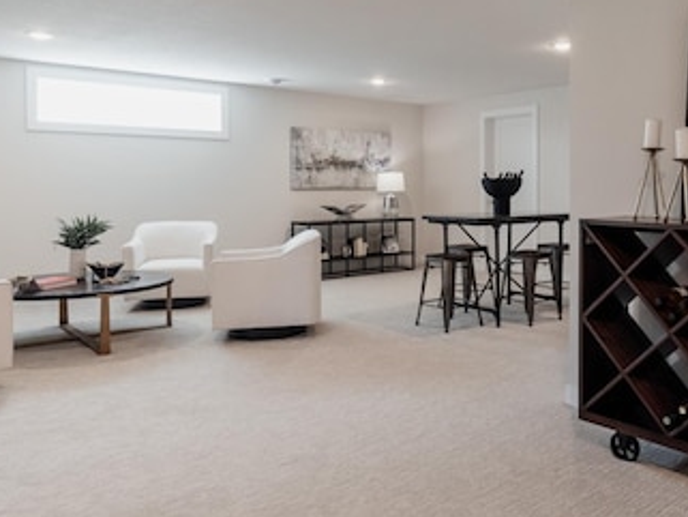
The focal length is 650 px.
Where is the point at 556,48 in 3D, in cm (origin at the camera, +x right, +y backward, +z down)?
(177, -508, -175)

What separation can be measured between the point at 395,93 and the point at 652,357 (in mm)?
6041

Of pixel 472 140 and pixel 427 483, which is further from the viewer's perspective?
pixel 472 140

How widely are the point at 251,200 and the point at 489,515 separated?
6106mm

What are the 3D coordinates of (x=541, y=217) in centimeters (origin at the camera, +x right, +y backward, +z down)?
(155, -492, -32)

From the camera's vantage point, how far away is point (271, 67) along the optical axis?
638cm

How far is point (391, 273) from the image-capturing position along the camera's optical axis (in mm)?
8542

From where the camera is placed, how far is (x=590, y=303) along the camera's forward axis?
2.68 meters

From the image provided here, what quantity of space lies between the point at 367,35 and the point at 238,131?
3168 mm

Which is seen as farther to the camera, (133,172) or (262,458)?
(133,172)

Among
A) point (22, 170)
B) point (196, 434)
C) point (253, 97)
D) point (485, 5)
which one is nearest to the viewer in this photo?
point (196, 434)

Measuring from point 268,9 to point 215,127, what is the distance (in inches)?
137

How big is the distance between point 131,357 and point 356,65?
324 cm

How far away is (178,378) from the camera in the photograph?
13.3ft

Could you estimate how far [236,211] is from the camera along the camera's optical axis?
7855mm

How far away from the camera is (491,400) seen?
3.37 meters

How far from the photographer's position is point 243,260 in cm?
477

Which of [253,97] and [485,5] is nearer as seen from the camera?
[485,5]

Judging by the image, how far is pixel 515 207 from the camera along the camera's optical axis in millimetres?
7891

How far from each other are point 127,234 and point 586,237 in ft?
18.1

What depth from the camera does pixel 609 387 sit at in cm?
260

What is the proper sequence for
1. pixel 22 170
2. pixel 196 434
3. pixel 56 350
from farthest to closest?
pixel 22 170 → pixel 56 350 → pixel 196 434

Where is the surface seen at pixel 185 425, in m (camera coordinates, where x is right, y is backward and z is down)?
(-0.70, -3.27, 0.75)
